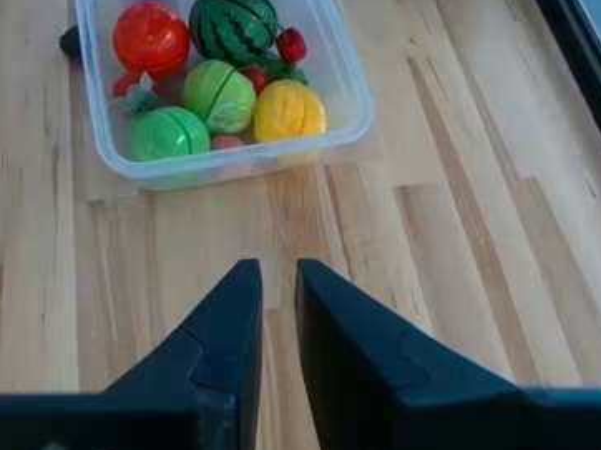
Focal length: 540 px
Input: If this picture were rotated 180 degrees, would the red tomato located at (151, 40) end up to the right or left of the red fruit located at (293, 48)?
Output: right
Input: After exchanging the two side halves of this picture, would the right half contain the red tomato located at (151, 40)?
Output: yes
